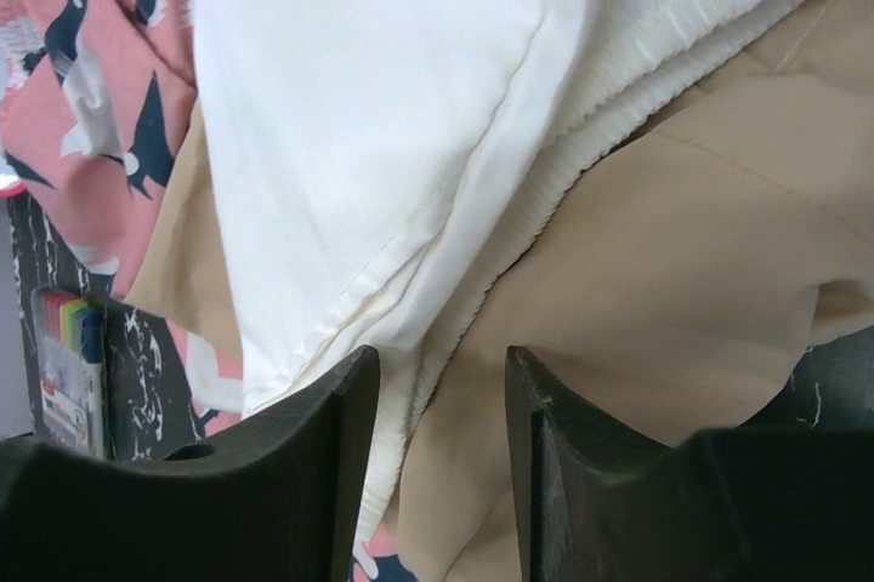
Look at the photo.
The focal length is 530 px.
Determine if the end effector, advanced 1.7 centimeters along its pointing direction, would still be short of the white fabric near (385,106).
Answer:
yes
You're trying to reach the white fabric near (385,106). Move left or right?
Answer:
left
